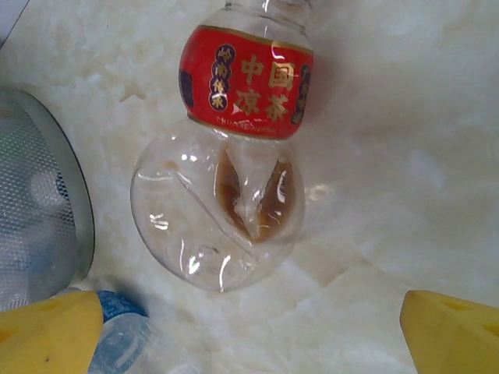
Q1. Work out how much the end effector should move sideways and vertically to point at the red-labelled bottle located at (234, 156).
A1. Left 0.3 inches, up 0.6 inches.

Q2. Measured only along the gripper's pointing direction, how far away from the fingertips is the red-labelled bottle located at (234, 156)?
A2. 3.8 inches.

